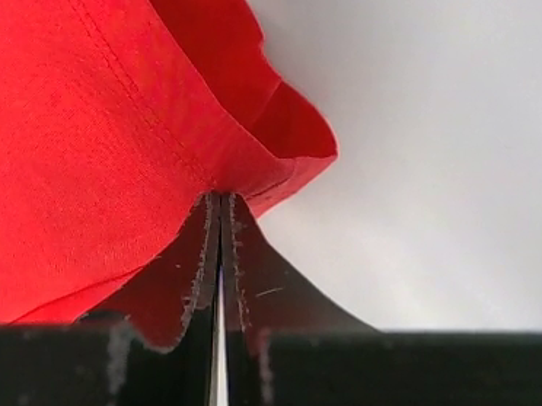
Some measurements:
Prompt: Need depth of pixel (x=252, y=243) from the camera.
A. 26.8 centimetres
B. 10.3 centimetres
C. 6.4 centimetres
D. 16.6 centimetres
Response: B

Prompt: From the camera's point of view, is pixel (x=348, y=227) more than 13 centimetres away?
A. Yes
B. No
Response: A

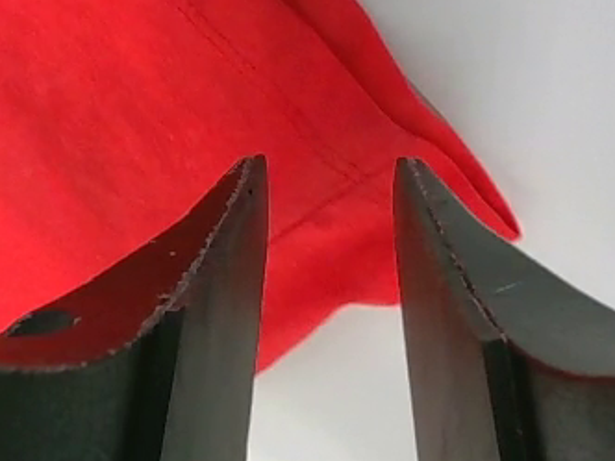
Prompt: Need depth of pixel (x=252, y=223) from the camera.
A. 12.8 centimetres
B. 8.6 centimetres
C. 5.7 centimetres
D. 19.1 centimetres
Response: A

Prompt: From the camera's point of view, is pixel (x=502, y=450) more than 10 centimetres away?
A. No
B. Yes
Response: A

